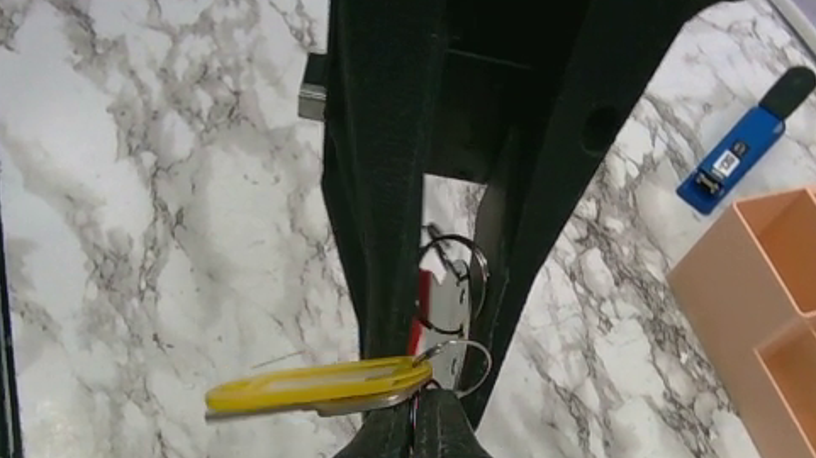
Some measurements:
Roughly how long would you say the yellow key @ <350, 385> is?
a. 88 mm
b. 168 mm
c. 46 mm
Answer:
c. 46 mm
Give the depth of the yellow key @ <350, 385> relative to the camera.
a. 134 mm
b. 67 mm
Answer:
a. 134 mm
